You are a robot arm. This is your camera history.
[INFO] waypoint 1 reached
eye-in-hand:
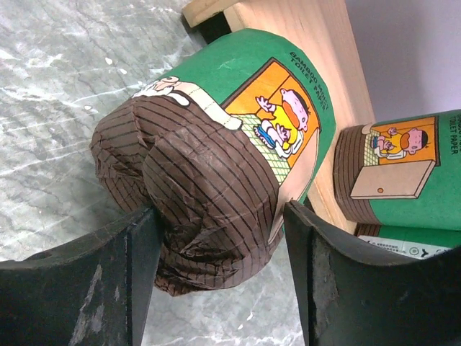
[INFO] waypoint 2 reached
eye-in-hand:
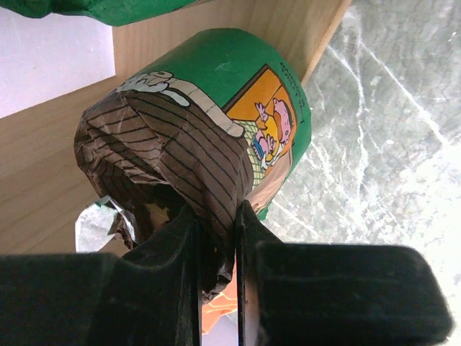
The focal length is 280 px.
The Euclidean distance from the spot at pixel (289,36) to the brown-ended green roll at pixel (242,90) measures 8 cm.
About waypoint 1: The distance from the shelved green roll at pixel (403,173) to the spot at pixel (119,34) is 25 cm.
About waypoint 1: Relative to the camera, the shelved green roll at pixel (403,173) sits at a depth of 24 cm.
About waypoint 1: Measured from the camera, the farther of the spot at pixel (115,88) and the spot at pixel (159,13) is the spot at pixel (159,13).
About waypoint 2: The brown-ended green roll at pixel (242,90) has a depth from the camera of 12 cm.
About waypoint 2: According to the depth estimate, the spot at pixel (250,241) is 9 cm from the camera.
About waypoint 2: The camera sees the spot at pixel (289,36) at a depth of 18 cm.
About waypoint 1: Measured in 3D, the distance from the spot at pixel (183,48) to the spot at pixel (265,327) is 29 cm.
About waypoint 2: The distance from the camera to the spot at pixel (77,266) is 3 cm.
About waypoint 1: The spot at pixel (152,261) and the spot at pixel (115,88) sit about 12 cm from each other.
